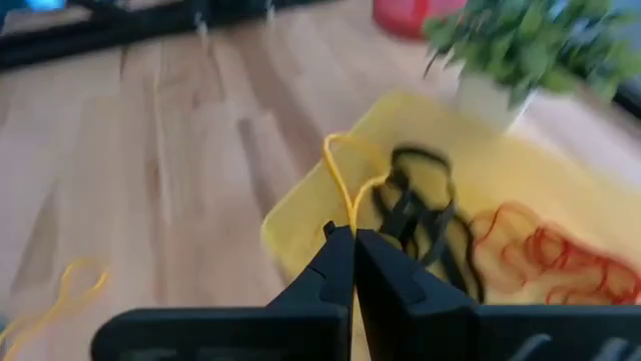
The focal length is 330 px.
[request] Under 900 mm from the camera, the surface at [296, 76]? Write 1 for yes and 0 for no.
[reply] 1
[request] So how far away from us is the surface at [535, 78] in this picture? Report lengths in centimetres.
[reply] roughly 24.5 cm
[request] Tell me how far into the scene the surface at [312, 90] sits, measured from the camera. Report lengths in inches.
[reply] roughly 16.0 in
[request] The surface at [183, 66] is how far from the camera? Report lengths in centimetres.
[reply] roughly 44.8 cm
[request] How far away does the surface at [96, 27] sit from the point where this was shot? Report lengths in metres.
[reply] roughly 0.490 m
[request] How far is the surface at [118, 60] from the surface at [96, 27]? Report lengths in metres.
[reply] roughly 0.084 m
